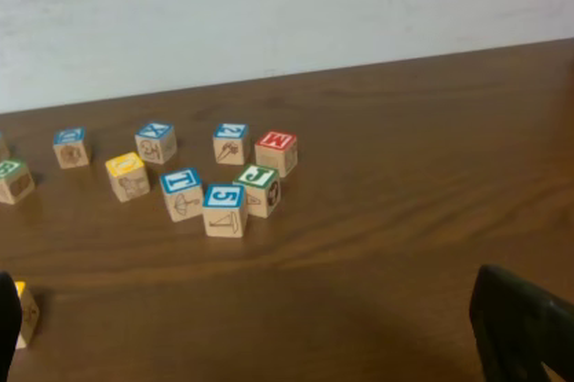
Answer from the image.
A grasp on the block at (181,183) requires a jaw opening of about 29 mm.
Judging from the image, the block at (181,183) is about 41 mm long.
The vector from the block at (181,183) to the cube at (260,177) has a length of 66 mm.
